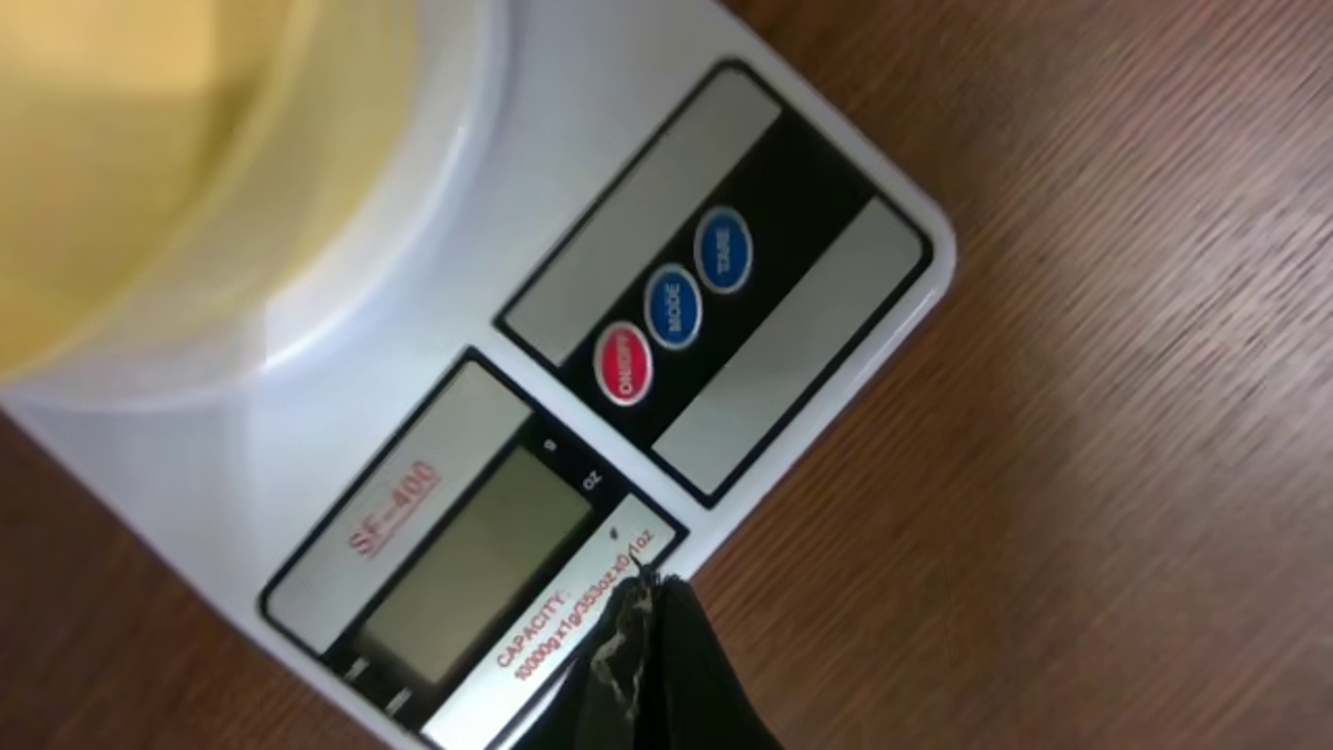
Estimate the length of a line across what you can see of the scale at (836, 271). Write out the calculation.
True size ≈ 15.3 cm
Opposite edges: (221, 614), (777, 57)
Apparent size = sqrt((777 - 221)^2 + (614 - 57)^2) = 787 px
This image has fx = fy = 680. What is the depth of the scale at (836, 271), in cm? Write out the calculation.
Distance = focal length * true size / apparent size = 680 * 15.3 / 787 = 13.2 cm
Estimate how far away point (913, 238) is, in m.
0.130
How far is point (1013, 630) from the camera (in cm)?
14.4
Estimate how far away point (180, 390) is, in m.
0.119
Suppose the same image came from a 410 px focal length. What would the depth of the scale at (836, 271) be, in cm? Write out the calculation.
Distance = focal length * true size / apparent size = 410 * 15.3 / 787 = 8.0 cm
